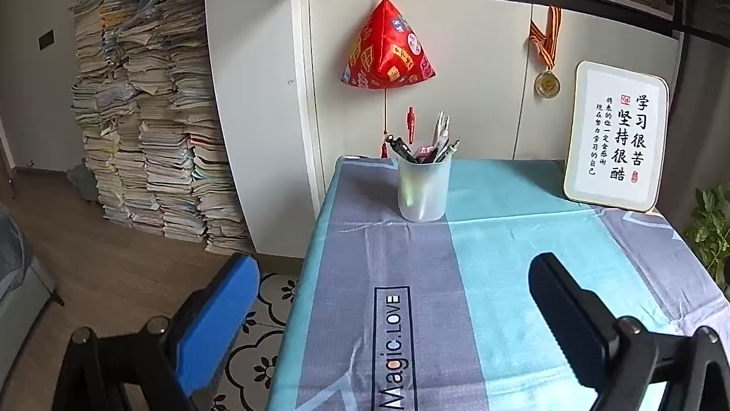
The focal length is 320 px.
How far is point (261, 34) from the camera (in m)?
0.639
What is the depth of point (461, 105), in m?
0.776
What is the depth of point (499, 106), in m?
0.772
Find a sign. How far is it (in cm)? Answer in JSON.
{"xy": [614, 165], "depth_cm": 46.0}
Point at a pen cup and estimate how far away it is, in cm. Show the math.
Position in the image: (423, 184)
Opposite edges: (398, 188), (447, 188)
Size in pixels = 447 - 398 = 49 px
Actual size ≈ 6.6 cm
Distance from the camera = focal length × actual size / size in pixels = 320 × 6.6 / 49 = 43.1 cm
